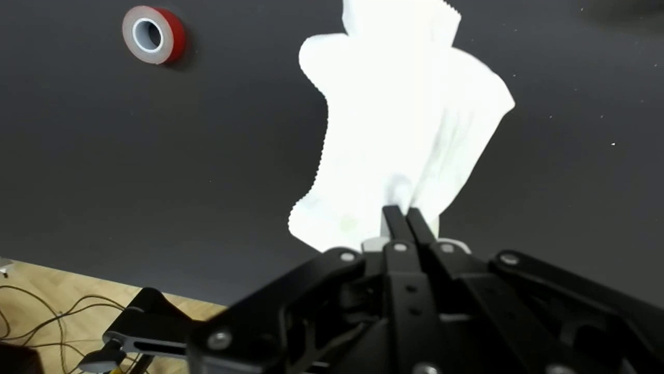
Query: Q: distance between the surface at <157, 95> and the surface at <304, 27> (centimeters)? Format: JSON
Result: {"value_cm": 17.9}
Query: Does the camera see the surface at <595, 291> at a greater distance than the surface at <304, 27>? Format: JSON
Result: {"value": false}
Query: What distance separates the surface at <507, 145> from the camera (centimeters)? Format: JSON
Result: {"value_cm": 38.8}
Query: Along the viewing direction, how far away is the surface at <157, 95> (centimeters)? Format: JSON
Result: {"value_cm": 41.5}
Query: does the surface at <582, 177> exceed 19 centimeters in distance from the camera
Format: JSON
Result: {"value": true}
